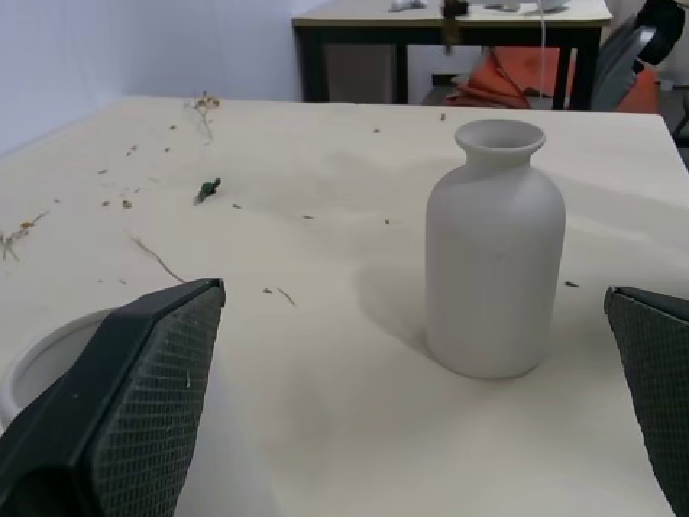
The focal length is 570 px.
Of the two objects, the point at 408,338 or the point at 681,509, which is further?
the point at 408,338

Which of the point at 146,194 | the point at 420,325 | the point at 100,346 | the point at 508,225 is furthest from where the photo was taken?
the point at 146,194

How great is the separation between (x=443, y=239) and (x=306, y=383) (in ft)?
0.370

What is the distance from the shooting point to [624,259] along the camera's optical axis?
1.330 ft

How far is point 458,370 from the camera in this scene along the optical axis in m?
0.315

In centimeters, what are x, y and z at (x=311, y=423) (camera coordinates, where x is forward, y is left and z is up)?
(29.6, 1.7, -8.6)

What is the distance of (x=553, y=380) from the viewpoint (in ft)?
1.010

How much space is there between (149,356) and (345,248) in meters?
0.376

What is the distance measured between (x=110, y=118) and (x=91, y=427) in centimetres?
82.7

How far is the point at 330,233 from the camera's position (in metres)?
0.470

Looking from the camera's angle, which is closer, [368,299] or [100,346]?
[100,346]

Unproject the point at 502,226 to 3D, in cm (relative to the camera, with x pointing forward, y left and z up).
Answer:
(26.8, -7.5, 1.5)

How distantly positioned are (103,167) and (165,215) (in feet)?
0.561

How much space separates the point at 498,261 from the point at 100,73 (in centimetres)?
70.9

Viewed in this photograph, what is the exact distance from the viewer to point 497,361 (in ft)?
0.988

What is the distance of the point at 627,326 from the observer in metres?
0.094

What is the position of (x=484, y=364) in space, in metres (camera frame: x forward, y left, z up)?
(0.303, -0.075, -0.057)

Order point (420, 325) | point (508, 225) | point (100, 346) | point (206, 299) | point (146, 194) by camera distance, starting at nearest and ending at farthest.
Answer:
point (100, 346), point (206, 299), point (508, 225), point (420, 325), point (146, 194)

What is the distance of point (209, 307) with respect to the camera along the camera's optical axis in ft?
0.321

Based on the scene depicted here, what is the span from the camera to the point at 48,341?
156 millimetres

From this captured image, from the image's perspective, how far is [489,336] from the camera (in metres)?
0.294

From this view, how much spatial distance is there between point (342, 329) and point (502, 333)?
10.7 centimetres
